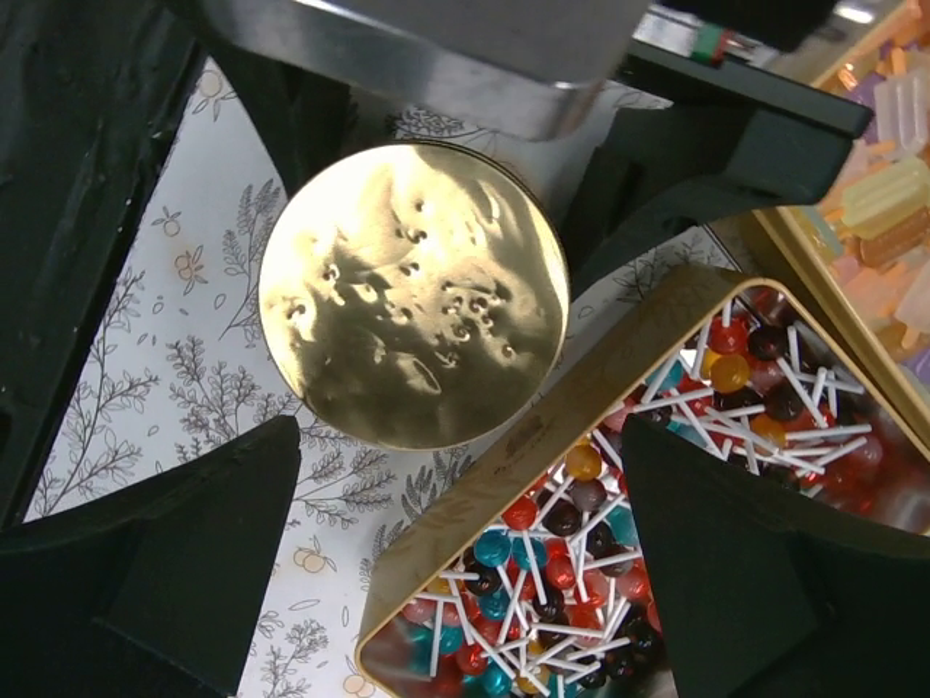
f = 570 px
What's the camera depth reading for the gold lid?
About 14.6 centimetres
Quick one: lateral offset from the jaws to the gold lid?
1.2 centimetres left
